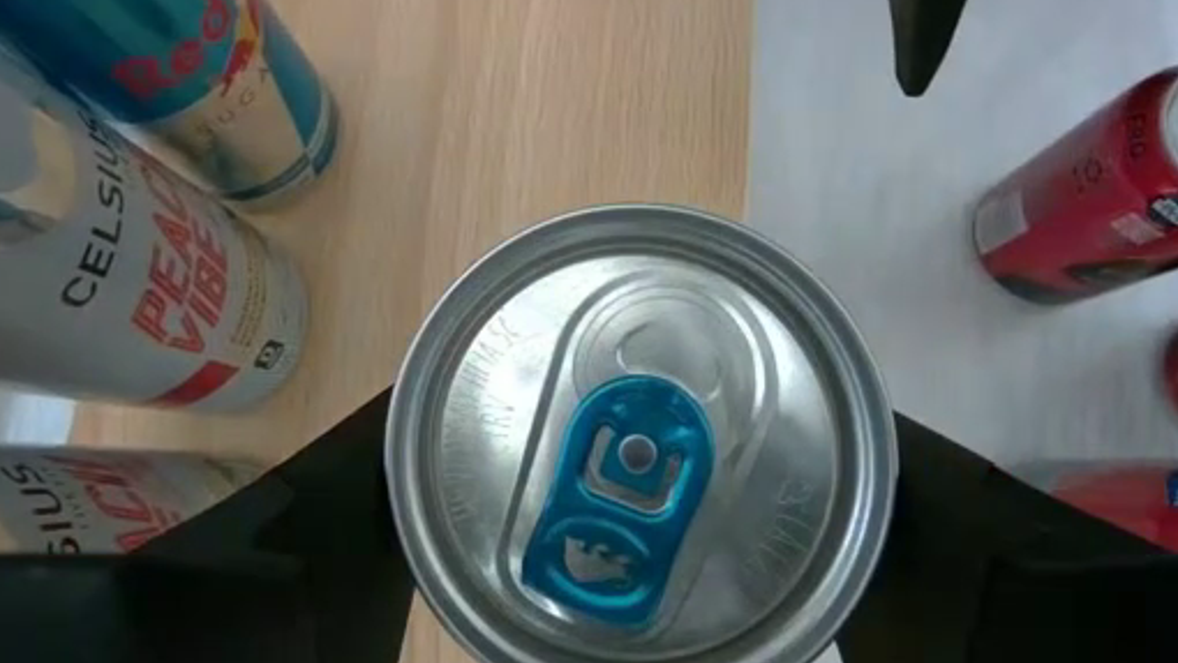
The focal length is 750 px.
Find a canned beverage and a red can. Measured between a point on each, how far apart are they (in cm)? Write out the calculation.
Canned beverage: at (643, 449), depth ≈ 7.8 cm
Red can: at (1126, 206), depth ≈ 25.6 cm
Offset across the image ≈ 20.0 cm
Depth offset = 25.6 - 7.8 = 17.8 cm
Distance = √(offset across the image² + depth offset²) = √(20.0² + 17.8²) = 26.8 cm
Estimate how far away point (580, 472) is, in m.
0.08
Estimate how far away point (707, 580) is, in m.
0.08
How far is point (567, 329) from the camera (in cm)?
8.1
